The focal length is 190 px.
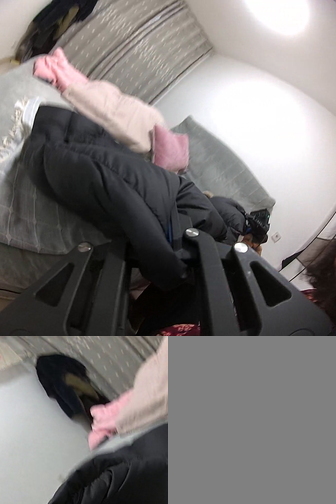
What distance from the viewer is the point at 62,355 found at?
266.0cm

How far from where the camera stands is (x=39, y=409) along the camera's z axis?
2.320m

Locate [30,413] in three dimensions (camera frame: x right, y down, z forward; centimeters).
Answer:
(-62.5, -8.5, 217.5)

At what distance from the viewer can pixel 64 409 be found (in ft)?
8.516

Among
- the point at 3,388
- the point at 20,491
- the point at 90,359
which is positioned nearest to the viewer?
the point at 20,491

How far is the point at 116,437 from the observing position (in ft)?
4.075

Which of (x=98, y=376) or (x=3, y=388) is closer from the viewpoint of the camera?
(x=3, y=388)

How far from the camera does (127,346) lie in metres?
2.349

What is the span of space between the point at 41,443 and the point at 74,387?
2.971ft

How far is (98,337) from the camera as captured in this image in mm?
2428

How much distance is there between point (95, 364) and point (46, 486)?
1.773 meters

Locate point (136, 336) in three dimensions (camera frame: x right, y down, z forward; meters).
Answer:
(0.713, -1.133, 2.248)

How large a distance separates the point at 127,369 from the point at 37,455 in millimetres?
1649

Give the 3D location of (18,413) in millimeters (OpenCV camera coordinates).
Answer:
(-733, -88, 2036)

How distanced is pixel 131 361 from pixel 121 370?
183 mm

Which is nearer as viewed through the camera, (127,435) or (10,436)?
(127,435)

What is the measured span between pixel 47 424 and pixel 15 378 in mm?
782

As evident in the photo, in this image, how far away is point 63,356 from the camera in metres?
2.642

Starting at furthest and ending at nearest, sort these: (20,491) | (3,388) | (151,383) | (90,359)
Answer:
(90,359)
(3,388)
(20,491)
(151,383)

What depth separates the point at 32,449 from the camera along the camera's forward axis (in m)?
1.889

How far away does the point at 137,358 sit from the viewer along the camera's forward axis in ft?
7.772

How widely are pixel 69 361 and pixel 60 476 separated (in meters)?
1.592

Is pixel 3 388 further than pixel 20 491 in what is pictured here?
Yes
